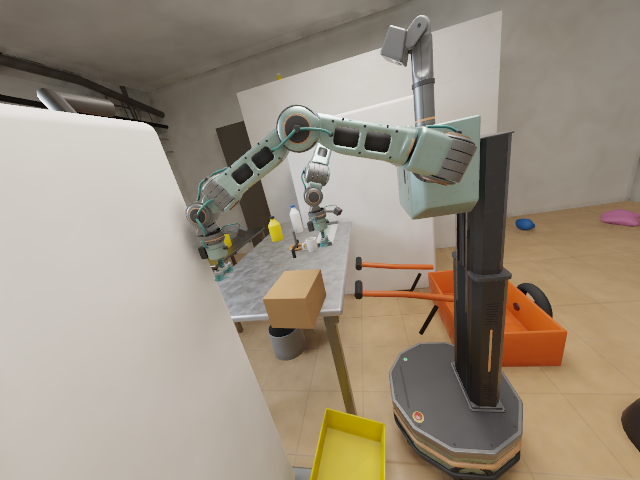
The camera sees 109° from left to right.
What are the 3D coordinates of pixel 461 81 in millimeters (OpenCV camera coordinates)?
(1459, -1634, 2343)

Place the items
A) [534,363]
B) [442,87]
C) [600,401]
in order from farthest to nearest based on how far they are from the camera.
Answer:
[442,87] → [534,363] → [600,401]

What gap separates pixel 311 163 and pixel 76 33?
3.197 metres

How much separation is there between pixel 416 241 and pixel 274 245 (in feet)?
4.238

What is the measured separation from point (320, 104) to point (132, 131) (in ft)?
8.298

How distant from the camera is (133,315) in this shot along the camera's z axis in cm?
45.6

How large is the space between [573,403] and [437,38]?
3.036 metres

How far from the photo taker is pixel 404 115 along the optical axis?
1764 millimetres

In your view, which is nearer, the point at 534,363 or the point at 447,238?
the point at 534,363

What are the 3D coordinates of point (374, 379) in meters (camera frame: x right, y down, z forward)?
(0.358, 0.917, 1.494)

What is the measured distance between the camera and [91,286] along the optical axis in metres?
0.396

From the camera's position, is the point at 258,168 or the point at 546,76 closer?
the point at 258,168

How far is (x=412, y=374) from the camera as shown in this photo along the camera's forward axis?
1.205m

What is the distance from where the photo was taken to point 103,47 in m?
2.453

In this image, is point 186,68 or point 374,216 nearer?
point 374,216

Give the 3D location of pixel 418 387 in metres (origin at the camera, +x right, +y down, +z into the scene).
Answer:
(0.492, 0.737, 1.136)

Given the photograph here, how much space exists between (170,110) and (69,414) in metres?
4.654

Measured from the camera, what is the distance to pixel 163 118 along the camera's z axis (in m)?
3.813

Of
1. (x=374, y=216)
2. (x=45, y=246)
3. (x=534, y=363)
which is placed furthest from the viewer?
(x=374, y=216)

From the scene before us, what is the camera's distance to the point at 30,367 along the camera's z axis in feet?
1.037

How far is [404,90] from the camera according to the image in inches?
96.36

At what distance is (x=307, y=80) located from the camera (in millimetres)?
2556

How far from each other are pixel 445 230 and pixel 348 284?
5.006 feet
